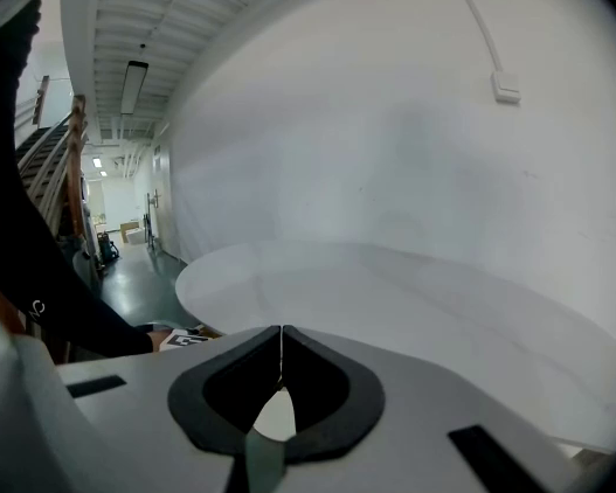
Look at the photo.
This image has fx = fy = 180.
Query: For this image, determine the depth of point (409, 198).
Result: 49.8 cm.
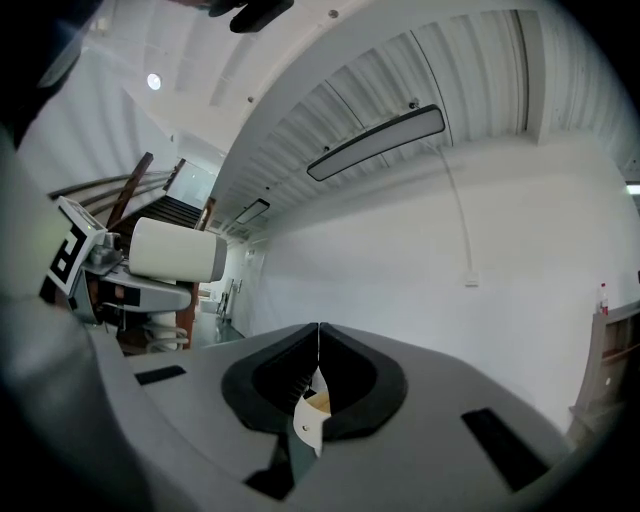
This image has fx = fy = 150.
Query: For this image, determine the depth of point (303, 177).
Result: 182.0 cm.
